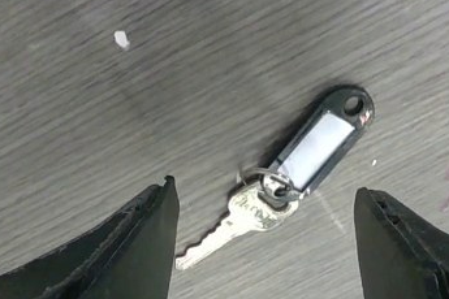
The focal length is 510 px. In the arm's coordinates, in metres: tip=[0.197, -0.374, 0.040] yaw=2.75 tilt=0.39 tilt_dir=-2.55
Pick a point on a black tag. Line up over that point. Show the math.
Black tag: pixel (320, 143)
Spot straight below the gripper: (251, 151)
Offset right in the picture: about 0.023 m
Offset up in the picture: about 0.003 m
Picture right, in the arm's axes = (cos(yaw), sin(yaw)) = (cos(2.75), sin(2.75)) = (-0.924, 0.382)
Picture up, in the arm's axes = (-sin(yaw), cos(yaw)) = (-0.382, -0.924)
Move = offset right * picture right + offset up * picture up = 0.023 * (-0.924, 0.382) + 0.003 * (-0.382, -0.924) = (-0.022, 0.006) m
Goal = tip + move = (0.197, -0.374) + (-0.022, 0.006) = (0.175, -0.368) m
Distance to move = sqrt((-0.022)^2 + 0.006^2) = 0.023 m
Lined up to begin with (within 0.02 m)? 0.023 >= 0.02, so no
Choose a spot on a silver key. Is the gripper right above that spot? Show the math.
Silver key: pixel (231, 224)
Spot straight below the gripper: (251, 151)
Offset right in the picture: about -0.008 m
Offset up in the picture: about -0.030 m
Picture right, in the arm's axes = (cos(yaw), sin(yaw)) = (cos(2.75), sin(2.75)) = (-0.924, 0.382)
Picture up, in the arm's axes = (-sin(yaw), cos(yaw)) = (-0.382, -0.924)
Move = offset right * picture right + offset up * picture up = -0.008 * (-0.924, 0.382) + (-0.030) * (-0.382, -0.924) = (0.019, 0.025) m
Goal = tip + move = (0.197, -0.374) + (0.019, 0.025) = (0.216, -0.349) m
Distance to move = sqrt(0.019^2 + 0.025^2) = 0.031 m
Lined up (within 0.02 m)? 0.031 >= 0.02, so no
